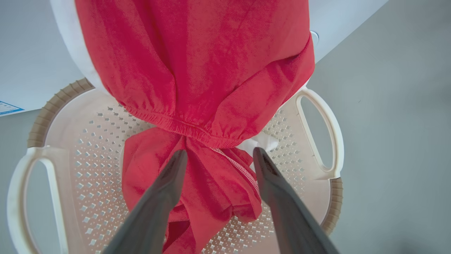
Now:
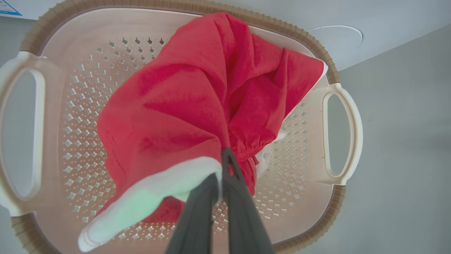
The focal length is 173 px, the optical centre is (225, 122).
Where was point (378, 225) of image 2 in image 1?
[414, 200]
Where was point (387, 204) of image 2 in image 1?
[416, 176]
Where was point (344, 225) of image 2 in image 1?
[375, 210]
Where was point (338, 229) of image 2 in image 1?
[370, 216]
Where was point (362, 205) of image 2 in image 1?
[389, 185]
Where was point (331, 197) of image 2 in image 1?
[331, 191]
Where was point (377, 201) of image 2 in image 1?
[404, 176]
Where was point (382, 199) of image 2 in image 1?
[409, 172]
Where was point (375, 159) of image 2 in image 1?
[387, 134]
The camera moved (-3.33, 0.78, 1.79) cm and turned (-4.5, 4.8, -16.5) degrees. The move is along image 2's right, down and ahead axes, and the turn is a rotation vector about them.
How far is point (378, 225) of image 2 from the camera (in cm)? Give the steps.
Same point in image 1: (414, 200)
Lens distortion: too large to triangulate
Estimated depth ≈ 36.7 cm
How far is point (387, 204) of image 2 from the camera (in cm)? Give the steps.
Same point in image 1: (416, 176)
Lens distortion: too large to triangulate
Estimated depth ≈ 37.5 cm
